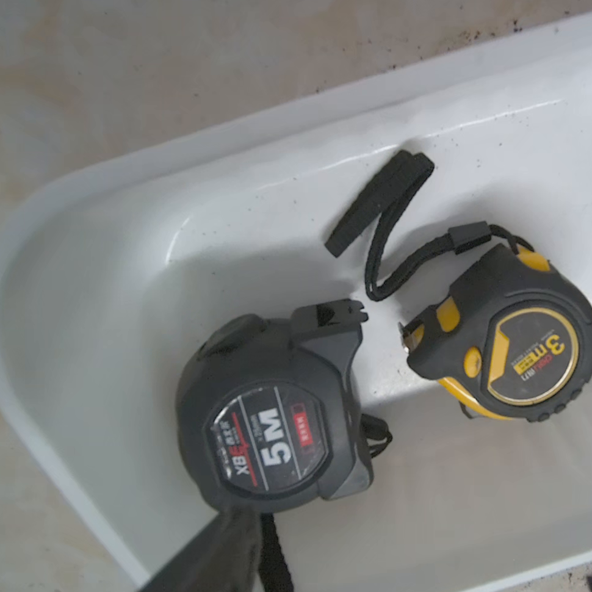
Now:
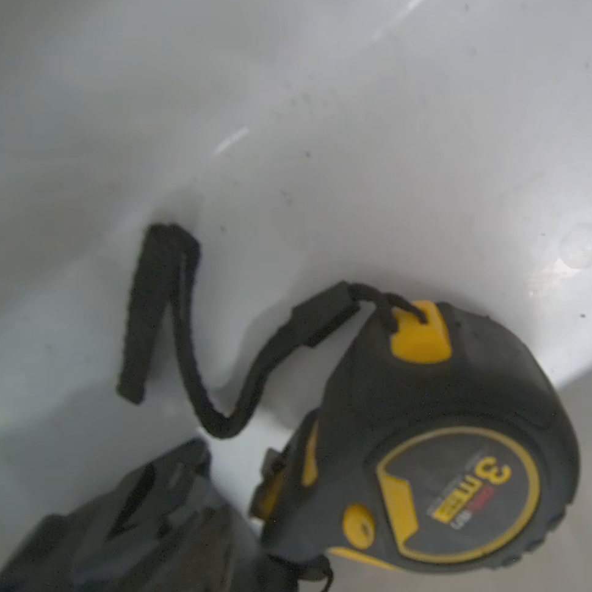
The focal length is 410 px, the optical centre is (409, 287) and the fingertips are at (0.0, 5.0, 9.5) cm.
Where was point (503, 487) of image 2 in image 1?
[557, 357]
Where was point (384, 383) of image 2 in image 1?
[512, 275]
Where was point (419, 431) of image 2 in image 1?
[526, 306]
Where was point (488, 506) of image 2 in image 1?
[545, 368]
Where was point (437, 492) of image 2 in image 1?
[522, 351]
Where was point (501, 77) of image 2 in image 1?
out of view
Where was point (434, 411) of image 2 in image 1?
[537, 296]
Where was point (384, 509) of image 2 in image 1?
[490, 355]
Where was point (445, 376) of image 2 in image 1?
[549, 277]
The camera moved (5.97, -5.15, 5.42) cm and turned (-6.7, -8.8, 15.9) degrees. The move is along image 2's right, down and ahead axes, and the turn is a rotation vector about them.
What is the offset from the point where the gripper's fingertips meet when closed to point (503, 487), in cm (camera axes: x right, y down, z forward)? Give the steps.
Match in image 1: (557, 357)
Lens distortion: small
With the camera's turn undone = (557, 357) rotated by (6.7, 8.8, -15.9) degrees = (639, 257)
Parallax in y = 257 - 487 = -230 px
Pixels from centre = 257 - 287 = -30 px
Depth = (focal length * move down - pixels from centre * move ahead) / parallax = (410 * (-5.15) - (-30) * 5.42) / (-230) = (-2111.5 - (-162.6)) / (-230) = -1948.9 / (-230) = 8.5 cm
Right of the camera ≈ 1.9 cm
Down from the camera ≈ 3.9 cm
Offset = (right, down, depth) - fingertips = (1.9, 3.9, 8.5) - (0.0, 5.0, 9.5) = (1.9, -1.1, -1.0) cm
If I closed now, would that point be between the fingertips? maybe
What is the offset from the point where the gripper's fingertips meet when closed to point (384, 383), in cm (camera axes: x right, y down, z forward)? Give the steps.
Match in image 1: (512, 275)
Lens distortion: small
With the camera's turn undone = (512, 275) rotated by (6.7, 8.8, -15.9) degrees = (569, 186)
Parallax in y = 186 - 383 = -197 px
Pixels from centre = 186 - 287 = -101 px
Depth = (focal length * move down - pixels from centre * move ahead) / parallax = (410 * (-5.15) - (-101) * 5.42) / (-197) = (-2111.5 - (-547.42)) / (-197) = -1564.08 / (-197) = 7.9 cm
Right of the camera ≈ -0.5 cm
Down from the camera ≈ 1.7 cm
Offset = (right, down, depth) - fingertips = (-0.5, 1.7, 7.9) - (0.0, 5.0, 9.5) = (-0.5, -3.3, -1.6) cm
If I closed now, would that point be between the fingertips? no
